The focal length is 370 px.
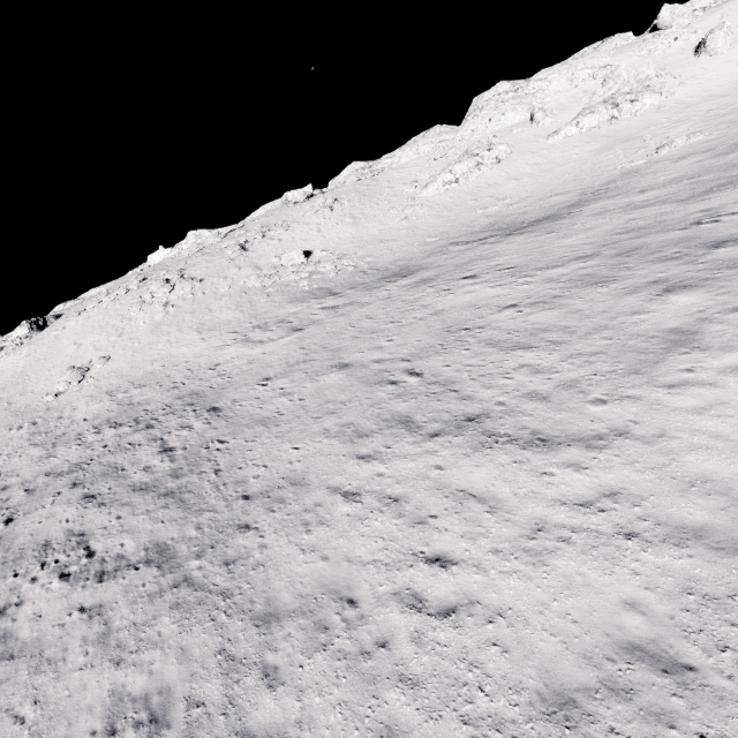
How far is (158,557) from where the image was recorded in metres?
10.7

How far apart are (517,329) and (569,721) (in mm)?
12548

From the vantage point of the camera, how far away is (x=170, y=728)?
6.98 metres

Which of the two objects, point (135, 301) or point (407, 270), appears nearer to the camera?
point (407, 270)

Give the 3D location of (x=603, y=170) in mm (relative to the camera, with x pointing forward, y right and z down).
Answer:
(34062, 21662, -18362)

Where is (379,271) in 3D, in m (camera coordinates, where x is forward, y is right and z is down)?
(31.12, 0.92, -8.22)

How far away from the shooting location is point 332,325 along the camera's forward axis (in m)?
23.0

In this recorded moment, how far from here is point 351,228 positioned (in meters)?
41.4

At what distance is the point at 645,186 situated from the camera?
88.7 ft

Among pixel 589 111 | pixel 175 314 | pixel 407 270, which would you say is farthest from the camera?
pixel 589 111

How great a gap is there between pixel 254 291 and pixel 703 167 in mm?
35662

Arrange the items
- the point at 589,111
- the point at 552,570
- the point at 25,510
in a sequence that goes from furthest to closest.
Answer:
1. the point at 589,111
2. the point at 25,510
3. the point at 552,570

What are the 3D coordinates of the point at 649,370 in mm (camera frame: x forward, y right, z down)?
(11203, 8525, 53)

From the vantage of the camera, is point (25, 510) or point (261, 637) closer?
point (261, 637)

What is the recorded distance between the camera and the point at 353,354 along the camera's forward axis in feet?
60.3

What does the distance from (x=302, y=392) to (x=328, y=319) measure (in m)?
8.83

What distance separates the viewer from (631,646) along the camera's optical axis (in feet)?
20.2

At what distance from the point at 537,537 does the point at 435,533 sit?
229 centimetres

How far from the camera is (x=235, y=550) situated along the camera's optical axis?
10180 mm

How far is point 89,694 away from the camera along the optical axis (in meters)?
7.88

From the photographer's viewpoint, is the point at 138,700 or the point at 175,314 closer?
the point at 138,700

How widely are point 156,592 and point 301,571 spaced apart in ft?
13.3

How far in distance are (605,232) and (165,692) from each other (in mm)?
26322
